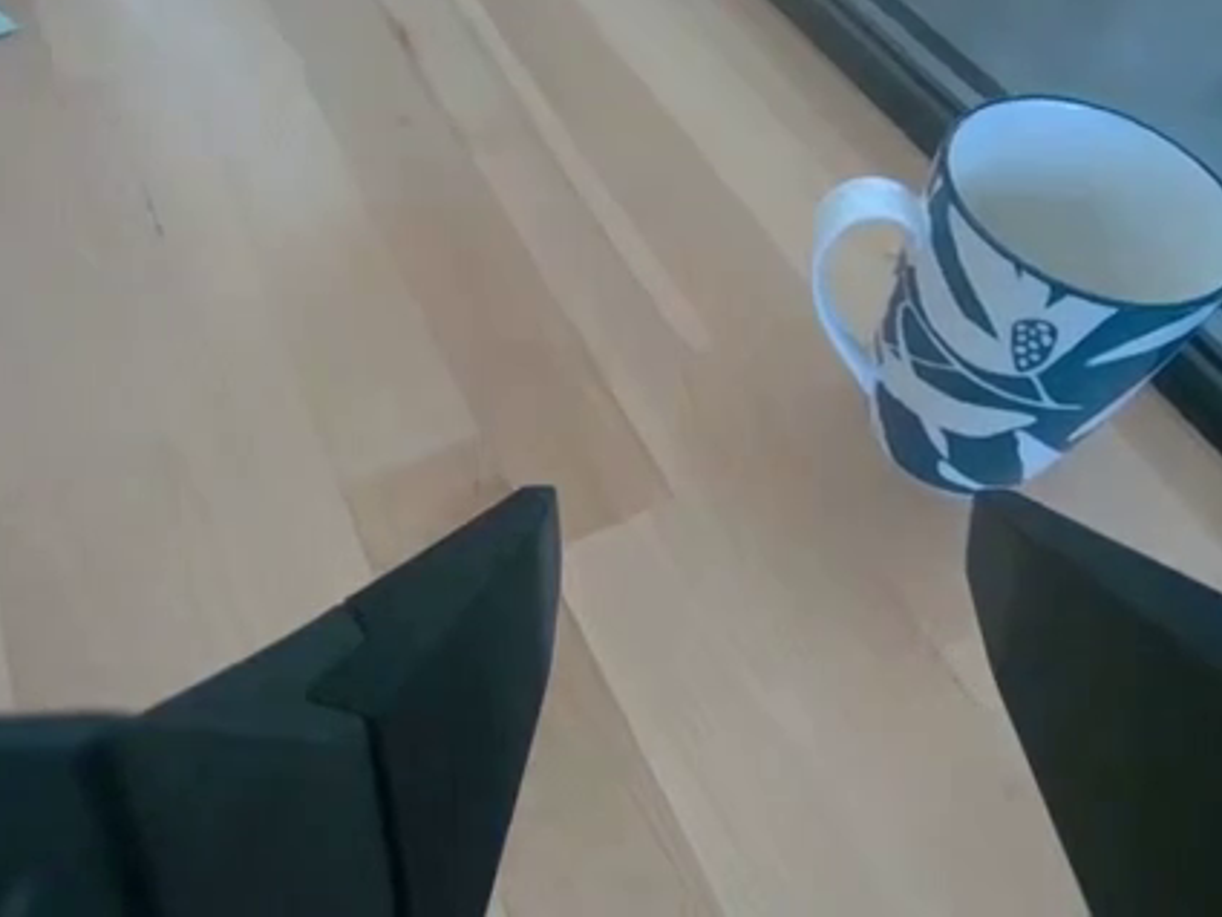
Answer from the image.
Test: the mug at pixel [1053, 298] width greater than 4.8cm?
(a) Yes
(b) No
a
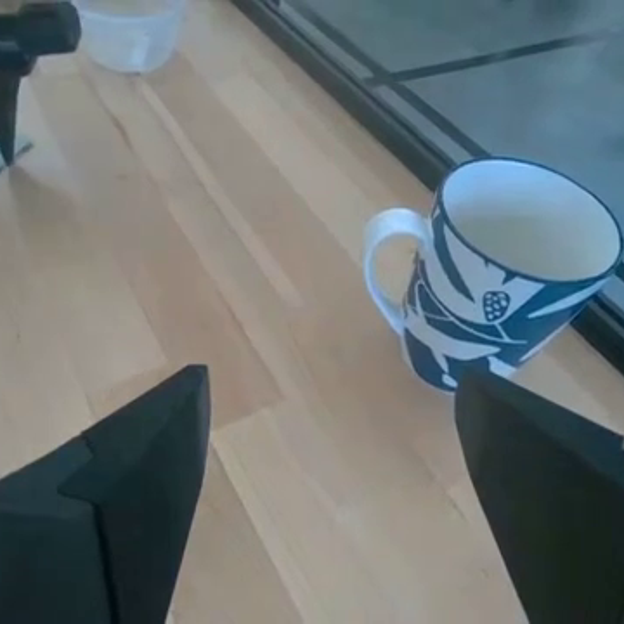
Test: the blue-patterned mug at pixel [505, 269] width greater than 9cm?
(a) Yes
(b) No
a
